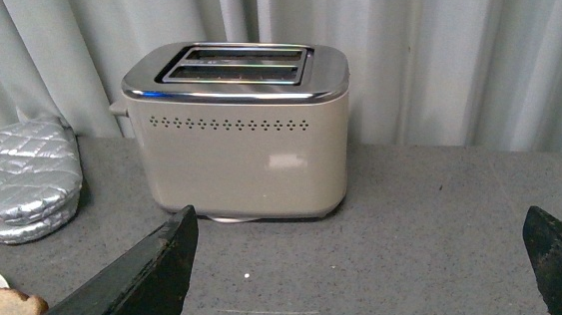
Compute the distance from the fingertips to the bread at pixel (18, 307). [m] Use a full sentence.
From the fingertips, the distance to the bread at pixel (18, 307) comes to 0.430 m.
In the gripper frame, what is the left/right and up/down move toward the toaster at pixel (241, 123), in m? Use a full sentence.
The sideways and vertical offset from the gripper's axis to the toaster at pixel (241, 123) is 0.091 m to the left and 0.134 m down.
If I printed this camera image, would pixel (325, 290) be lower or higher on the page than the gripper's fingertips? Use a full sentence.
In the camera image, pixel (325, 290) appears lower than the gripper's fingertips.
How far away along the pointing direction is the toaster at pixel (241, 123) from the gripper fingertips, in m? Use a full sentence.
The remaining forward travel before the fingers are even with the toaster at pixel (241, 123) is 0.285 m.
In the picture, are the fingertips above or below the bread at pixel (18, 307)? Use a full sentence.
In the picture, the fingertips are above the bread at pixel (18, 307).
